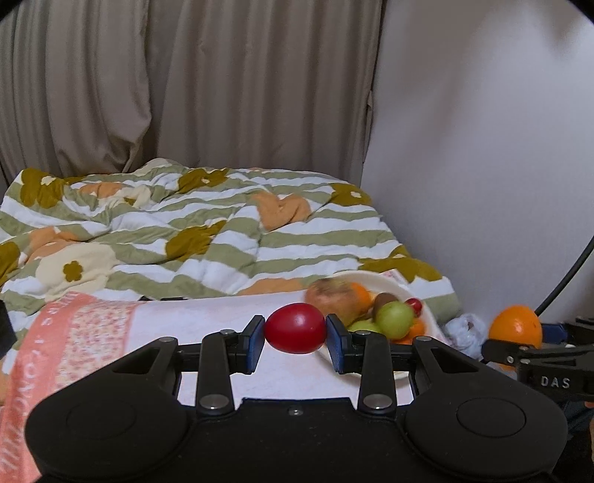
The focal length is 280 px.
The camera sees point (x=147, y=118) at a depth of 1.00 m.
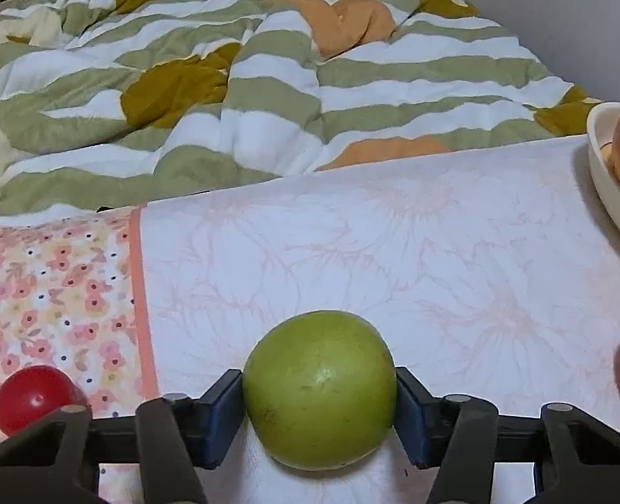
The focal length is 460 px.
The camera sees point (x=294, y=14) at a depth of 0.69 m.
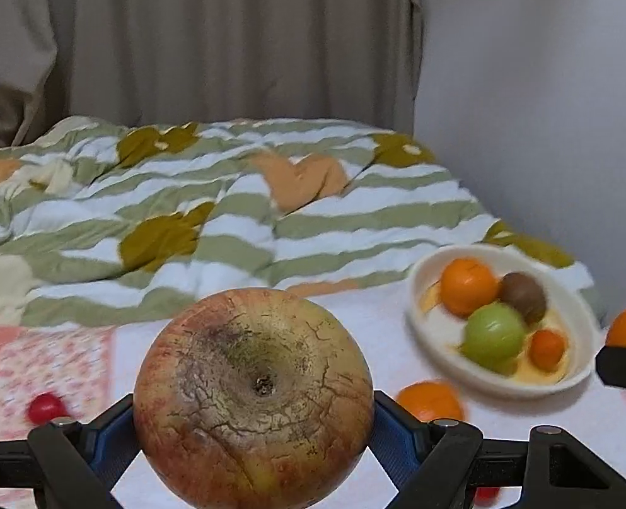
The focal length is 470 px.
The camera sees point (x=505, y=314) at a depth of 0.37 m.
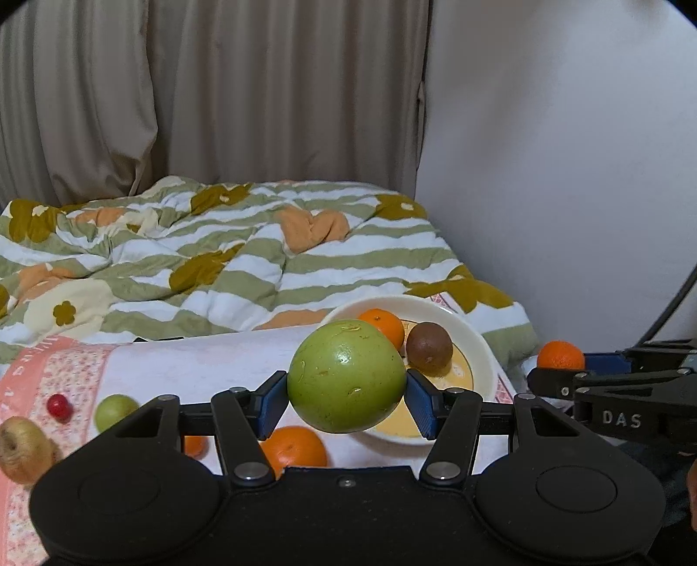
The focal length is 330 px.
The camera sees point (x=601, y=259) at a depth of 0.57 m.
